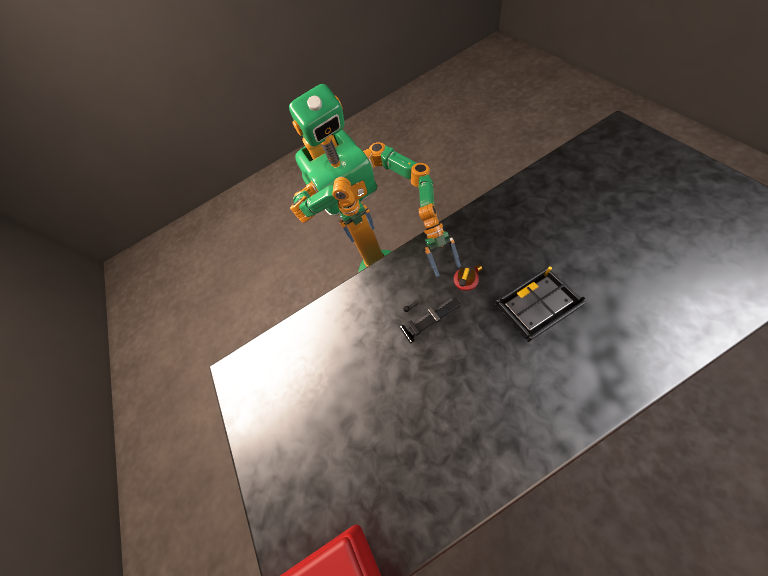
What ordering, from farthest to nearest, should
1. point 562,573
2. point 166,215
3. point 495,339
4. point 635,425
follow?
point 166,215
point 635,425
point 562,573
point 495,339

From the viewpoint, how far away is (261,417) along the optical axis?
111.6 centimetres

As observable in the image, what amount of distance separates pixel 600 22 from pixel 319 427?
381.9cm

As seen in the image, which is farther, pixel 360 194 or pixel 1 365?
pixel 1 365

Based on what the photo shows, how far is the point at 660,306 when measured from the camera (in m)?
0.99

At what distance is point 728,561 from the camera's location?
1.29 m

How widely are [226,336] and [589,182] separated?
2616 millimetres

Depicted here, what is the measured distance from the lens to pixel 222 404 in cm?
117.2

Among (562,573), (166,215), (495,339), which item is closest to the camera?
(495,339)

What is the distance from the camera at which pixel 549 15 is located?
2799mm

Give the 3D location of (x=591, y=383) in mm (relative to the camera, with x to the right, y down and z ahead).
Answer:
(686, 316, 939)

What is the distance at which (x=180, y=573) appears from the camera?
1.71 meters

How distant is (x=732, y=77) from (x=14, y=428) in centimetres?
522.8

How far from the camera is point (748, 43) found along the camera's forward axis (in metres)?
1.86

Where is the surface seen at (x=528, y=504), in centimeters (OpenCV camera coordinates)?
(77.2, 115.7, 151.7)

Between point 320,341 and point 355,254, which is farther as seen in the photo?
point 355,254

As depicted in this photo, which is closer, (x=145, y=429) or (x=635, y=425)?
(x=635, y=425)

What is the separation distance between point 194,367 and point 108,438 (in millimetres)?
747

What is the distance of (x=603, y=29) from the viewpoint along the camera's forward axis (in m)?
2.49

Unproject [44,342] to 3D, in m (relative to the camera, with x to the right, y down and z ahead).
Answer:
(-2.528, 0.406, 2.114)

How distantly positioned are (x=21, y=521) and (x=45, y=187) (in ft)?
7.96

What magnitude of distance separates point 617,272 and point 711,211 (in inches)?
17.69

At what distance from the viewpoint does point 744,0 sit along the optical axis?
5.843 ft
